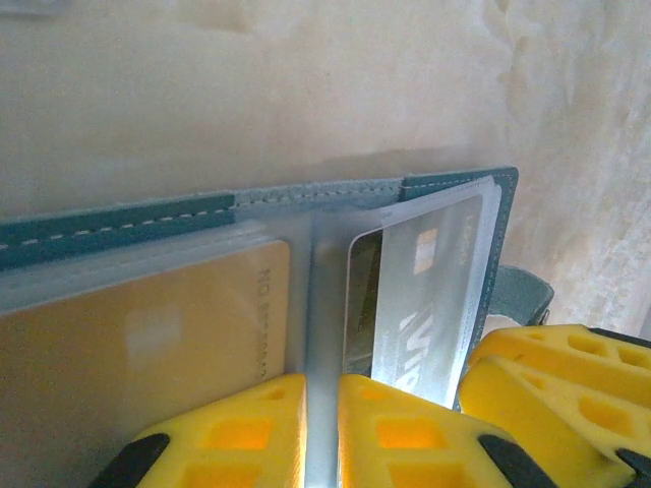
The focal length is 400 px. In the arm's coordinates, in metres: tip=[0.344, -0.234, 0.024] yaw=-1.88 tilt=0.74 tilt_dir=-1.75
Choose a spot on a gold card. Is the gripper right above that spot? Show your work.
Gold card: at (100, 365)
Going straight down, the gripper lands at: (322, 393)
Offset right in the picture ~ -0.043 m
Offset up in the picture ~ 0.028 m
Picture right, in the arm's axes = (cos(yaw), sin(yaw)) = (cos(-1.88), sin(-1.88)) = (-0.304, -0.953)
Picture up, in the arm's axes = (-sin(yaw), cos(yaw)) = (0.953, -0.304)
Move = offset right * picture right + offset up * picture up = -0.043 * (-0.304, -0.953) + 0.028 * (0.953, -0.304) = (0.040, 0.032) m
Target = tip + move = (0.344, -0.234) + (0.040, 0.032) = (0.384, -0.202) m
Length of the move = sqrt(0.040**2 + 0.032**2) = 0.051 m
Lined up (within 0.02 m)? 0.051 >= 0.02, so no
